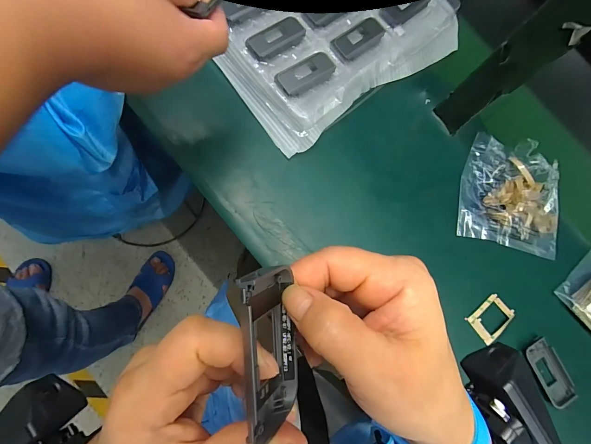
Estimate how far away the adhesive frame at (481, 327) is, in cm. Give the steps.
Endpoints: (480, 339), (513, 309)
True size ≈ 5.4 cm
Apparent size = √((513 − 480)² + (339 − 309)²) = 45 px
Focal length ≈ 290 px
Distance from the camera = focal length × true size ÷ apparent size = 290 × 5.4 ÷ 45 = 34.8 cm
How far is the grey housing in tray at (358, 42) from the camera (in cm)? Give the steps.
Endpoints: (336, 53), (381, 25)
True size ≈ 6.9 cm
Apparent size = √((381 − 336)² + (53 − 25)²) = 53 px
Distance from the camera = focal length × true size ÷ apparent size = 290 × 6.9 ÷ 53 = 37.8 cm
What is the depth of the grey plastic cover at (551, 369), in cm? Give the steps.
Endpoints: (533, 341), (568, 404)
True size ≈ 8.8 cm
Apparent size = √((568 − 533)² + (404 − 341)²) = 72 px
Distance from the camera = focal length × true size ÷ apparent size = 290 × 8.8 ÷ 72 = 35.4 cm
